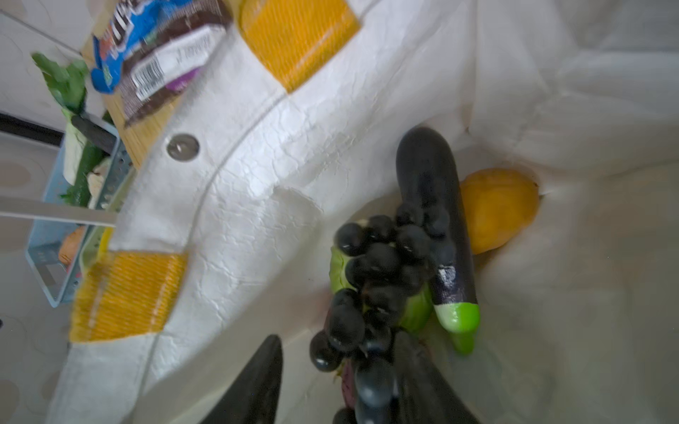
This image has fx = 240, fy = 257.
Operator: Left or right of the claw is the grocery bag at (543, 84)?
A: right
B: left
Robot: A
Operator: The grocery bag: does the gripper go up or down in its camera picture to point straight at it?
A: down
B: up
Robot: B
Operator: how far forward along the gripper's pointing direction is the grocery bag relative to the finger tips
A: 34 mm
B: 52 mm
Robot: A
